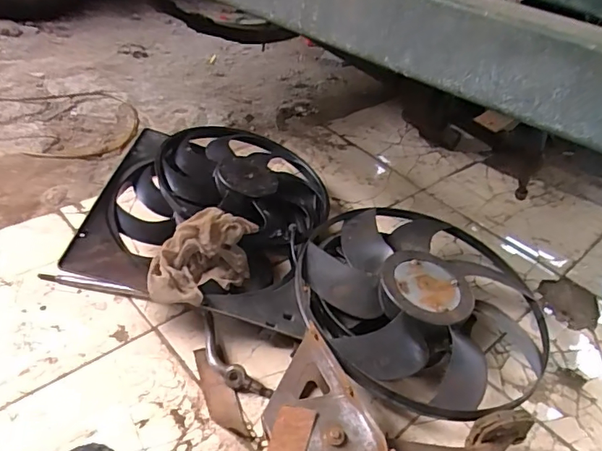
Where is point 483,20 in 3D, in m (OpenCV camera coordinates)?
(0.188, -0.212, 0.505)

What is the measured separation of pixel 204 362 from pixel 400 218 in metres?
0.514

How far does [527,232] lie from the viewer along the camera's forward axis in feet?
3.749

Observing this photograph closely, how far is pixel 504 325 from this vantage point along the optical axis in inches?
36.81

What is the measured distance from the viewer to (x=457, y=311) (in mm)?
824

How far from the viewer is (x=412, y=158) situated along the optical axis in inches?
52.48

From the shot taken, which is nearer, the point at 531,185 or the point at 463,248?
the point at 463,248

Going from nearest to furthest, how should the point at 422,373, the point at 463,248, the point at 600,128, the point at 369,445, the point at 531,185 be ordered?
the point at 600,128 → the point at 369,445 → the point at 422,373 → the point at 463,248 → the point at 531,185

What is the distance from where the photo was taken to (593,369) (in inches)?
34.58

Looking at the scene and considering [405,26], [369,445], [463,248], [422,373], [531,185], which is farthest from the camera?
[531,185]

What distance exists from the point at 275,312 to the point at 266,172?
32.8 cm

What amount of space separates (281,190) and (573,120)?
0.625 meters

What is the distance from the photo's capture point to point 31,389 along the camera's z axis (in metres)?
0.732

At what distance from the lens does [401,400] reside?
0.720m

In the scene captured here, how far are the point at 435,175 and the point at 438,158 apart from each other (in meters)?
0.070

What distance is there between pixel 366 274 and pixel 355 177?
436mm

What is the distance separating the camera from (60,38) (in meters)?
1.560

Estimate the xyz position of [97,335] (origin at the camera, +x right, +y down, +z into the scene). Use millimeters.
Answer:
(-339, 183, 818)

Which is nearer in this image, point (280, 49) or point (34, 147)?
point (34, 147)

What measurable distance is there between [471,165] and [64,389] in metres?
1.102

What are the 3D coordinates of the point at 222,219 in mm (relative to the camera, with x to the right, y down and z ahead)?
(-138, -11, 865)

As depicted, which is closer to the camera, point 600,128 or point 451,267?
point 600,128

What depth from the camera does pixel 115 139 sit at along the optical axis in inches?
48.51
